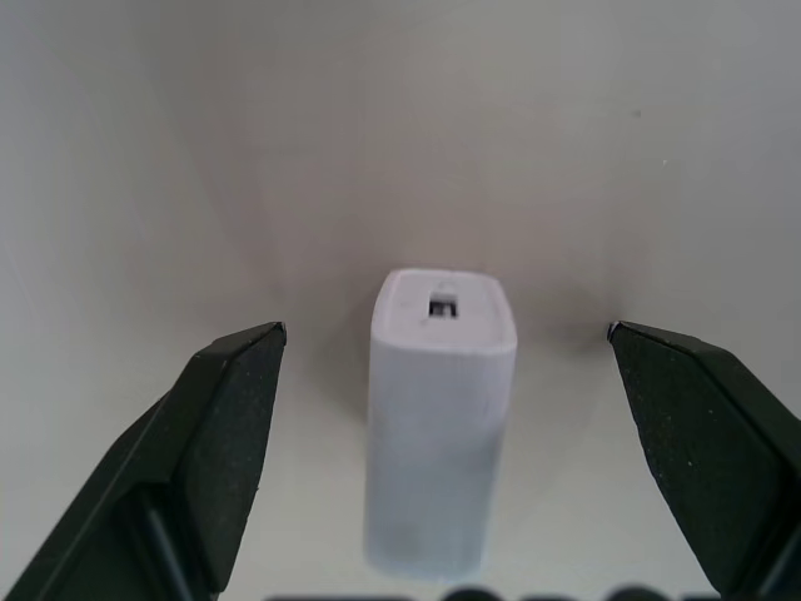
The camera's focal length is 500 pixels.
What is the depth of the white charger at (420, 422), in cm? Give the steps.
Actual size ≈ 2.3 cm
Edge pixels: (368, 417), (503, 431)
Size in pixels = √((503 - 368)² + (431 - 417)²) = 136 px
Distance from the camera = focal length · actual size / size in pixels = 500 · 2.3 / 136 = 8.5 cm
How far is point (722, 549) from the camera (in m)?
0.068
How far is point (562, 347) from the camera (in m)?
0.105
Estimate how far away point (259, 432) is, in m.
0.086
